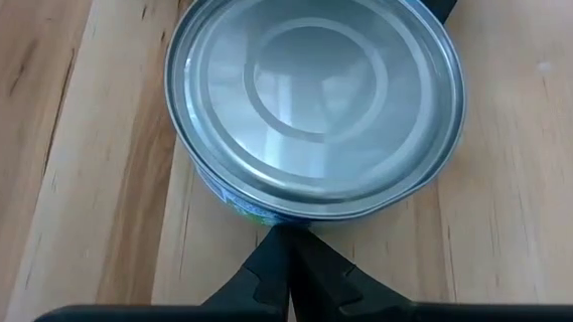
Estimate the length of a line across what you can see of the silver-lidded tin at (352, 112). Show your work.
Actual size: about 8.1 cm
Edges: (170, 112), (464, 112)
Size in pixels = 464 - 170 = 294 px
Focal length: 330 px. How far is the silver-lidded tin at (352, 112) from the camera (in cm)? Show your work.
Depth = focal length * actual size / size in pixels = 330 * 8.1 / 294 = 9.1 cm
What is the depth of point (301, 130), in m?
0.090
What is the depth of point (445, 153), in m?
0.087
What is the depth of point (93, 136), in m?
0.119
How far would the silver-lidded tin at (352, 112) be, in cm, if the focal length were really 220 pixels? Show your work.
Depth = focal length * actual size / size in pixels = 220 * 8.1 / 294 = 6.1 cm
